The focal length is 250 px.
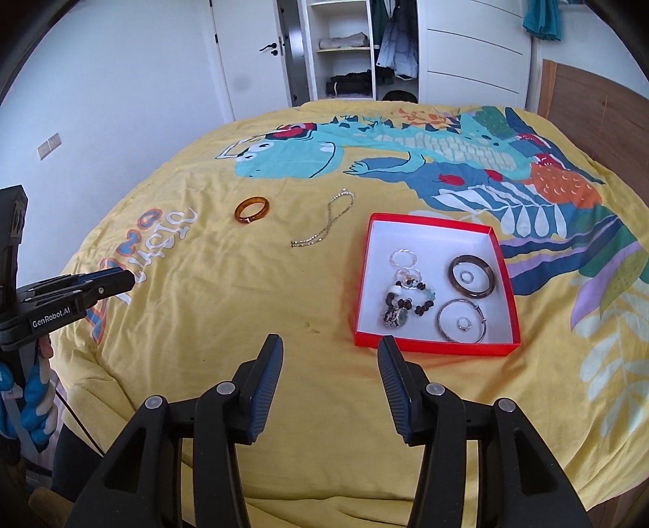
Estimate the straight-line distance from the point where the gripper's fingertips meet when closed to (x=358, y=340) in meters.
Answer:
0.15

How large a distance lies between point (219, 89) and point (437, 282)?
2.63 meters

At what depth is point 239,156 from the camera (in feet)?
2.31

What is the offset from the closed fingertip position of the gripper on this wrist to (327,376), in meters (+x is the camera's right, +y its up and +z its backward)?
(-0.004, -0.073, -0.133)

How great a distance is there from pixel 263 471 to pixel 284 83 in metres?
2.10

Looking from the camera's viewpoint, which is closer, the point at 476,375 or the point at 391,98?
the point at 476,375

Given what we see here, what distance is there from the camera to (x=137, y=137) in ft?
3.84

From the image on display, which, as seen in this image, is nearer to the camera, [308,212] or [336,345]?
[336,345]

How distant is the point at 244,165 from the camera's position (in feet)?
2.11

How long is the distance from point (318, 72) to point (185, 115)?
120.7 cm

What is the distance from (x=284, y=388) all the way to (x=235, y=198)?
440 millimetres

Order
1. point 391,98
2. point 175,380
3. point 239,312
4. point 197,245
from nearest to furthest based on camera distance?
point 175,380 < point 239,312 < point 197,245 < point 391,98

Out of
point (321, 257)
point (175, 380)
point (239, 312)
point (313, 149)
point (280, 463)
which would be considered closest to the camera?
point (280, 463)

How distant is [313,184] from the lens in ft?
1.70

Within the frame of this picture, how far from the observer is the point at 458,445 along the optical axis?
0.155ft

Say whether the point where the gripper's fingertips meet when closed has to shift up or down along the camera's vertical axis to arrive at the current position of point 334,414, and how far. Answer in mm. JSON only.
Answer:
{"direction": "down", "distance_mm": 105}

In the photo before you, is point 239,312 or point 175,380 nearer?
point 175,380

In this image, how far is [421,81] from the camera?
1.08 m

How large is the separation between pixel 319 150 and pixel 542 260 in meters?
0.61

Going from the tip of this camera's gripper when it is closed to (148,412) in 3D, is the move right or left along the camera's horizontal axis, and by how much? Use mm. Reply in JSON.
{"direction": "left", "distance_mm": 57}

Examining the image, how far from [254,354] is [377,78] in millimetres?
1709

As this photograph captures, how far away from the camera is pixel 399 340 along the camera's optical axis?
25.4cm

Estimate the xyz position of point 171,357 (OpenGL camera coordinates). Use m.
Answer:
(-0.218, -0.110, -0.283)

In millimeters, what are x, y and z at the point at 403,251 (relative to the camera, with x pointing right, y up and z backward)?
(113, 39, -371)

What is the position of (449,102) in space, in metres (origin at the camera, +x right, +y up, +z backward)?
(0.734, 1.070, -1.133)

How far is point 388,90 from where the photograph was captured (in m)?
1.45

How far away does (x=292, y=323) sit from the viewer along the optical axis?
0.31m
